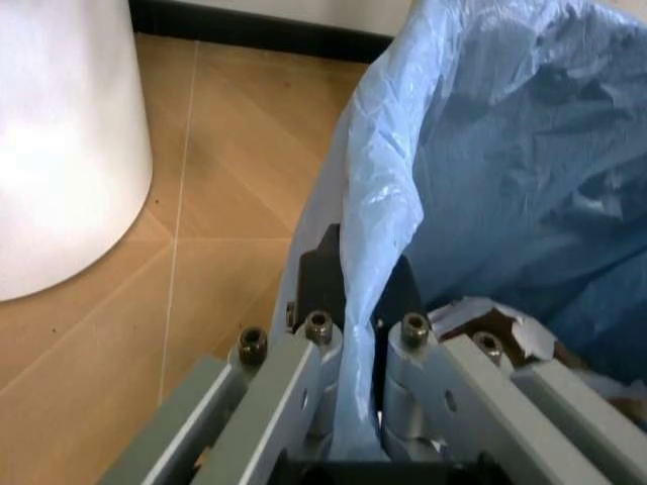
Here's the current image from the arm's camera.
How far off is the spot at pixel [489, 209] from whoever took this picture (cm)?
19.4

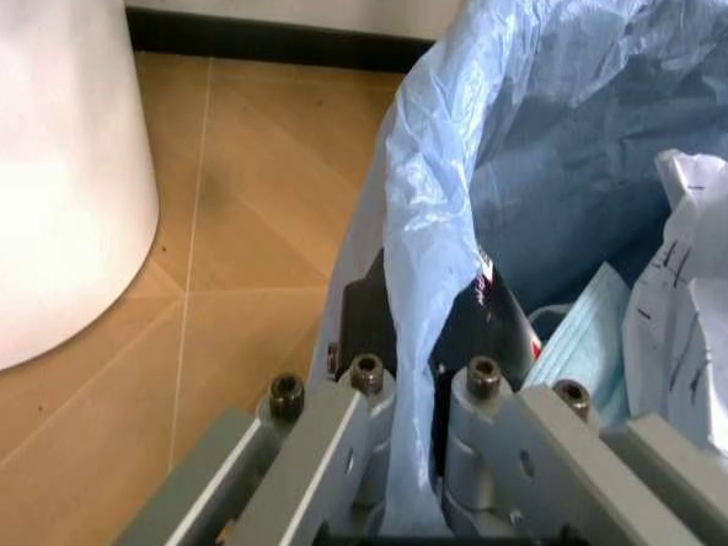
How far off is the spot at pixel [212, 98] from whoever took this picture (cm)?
73.2

